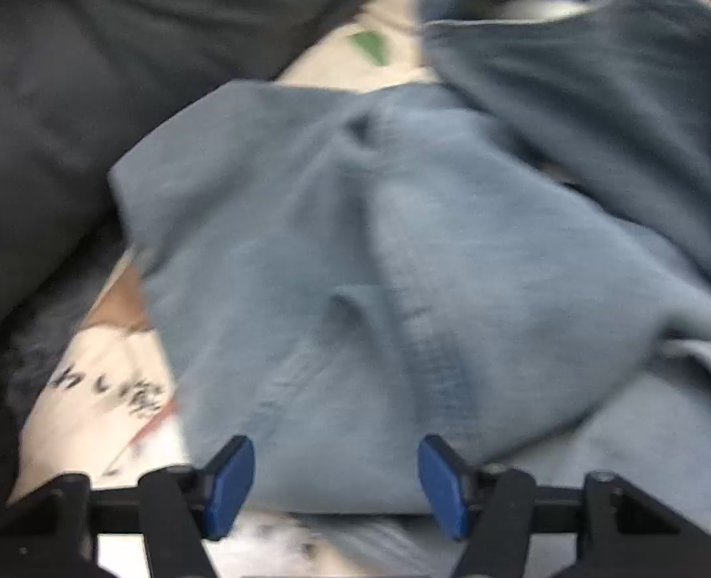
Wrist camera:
depth from camera for the spot at pixel (x=370, y=271)
In m, please.
about 0.25 m

I want to know how far the spot at pixel (x=406, y=272) is from the spot at pixel (x=242, y=361). In m, please.
about 0.08 m

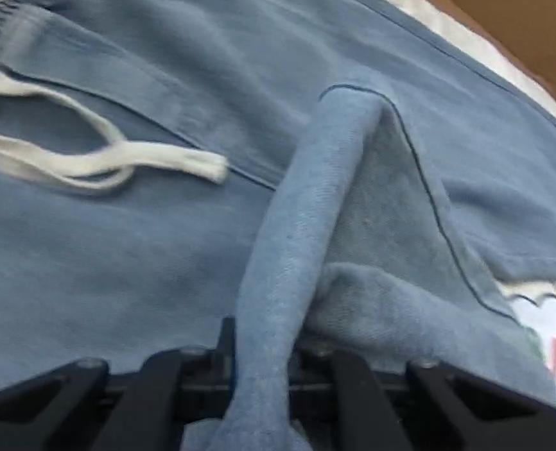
depth from camera for the spot at pixel (x=51, y=262)
In m, please.
about 0.19 m

I want to know how far the spot at pixel (x=467, y=196) is from the spot at pixel (x=190, y=299). In m, please.
about 0.23 m

